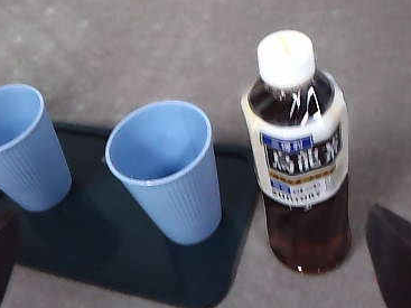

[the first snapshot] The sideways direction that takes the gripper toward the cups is left.
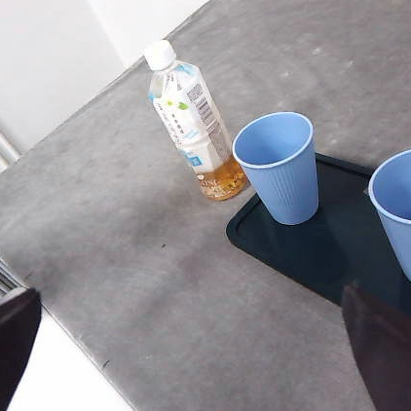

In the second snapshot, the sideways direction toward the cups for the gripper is right.
